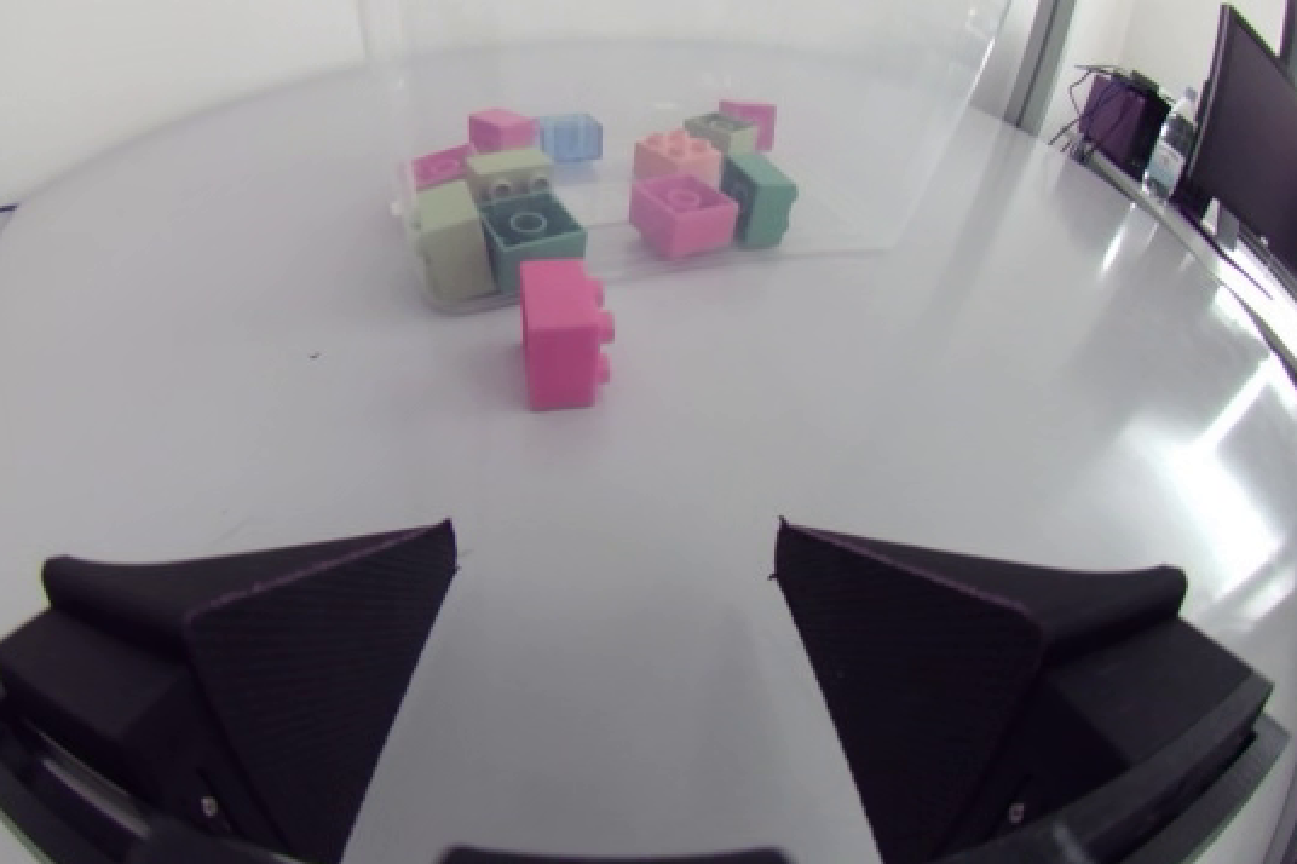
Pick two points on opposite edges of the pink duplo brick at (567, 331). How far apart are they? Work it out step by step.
Actual size ~ 4.3 cm
Edge pixels: (564, 261), (572, 408)
Apparent size = sqrt((572 - 564)**2 + (408 - 261)**2) = 147 px
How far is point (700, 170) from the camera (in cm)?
18.0
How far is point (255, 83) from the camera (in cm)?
42.4
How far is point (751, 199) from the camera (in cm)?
19.8
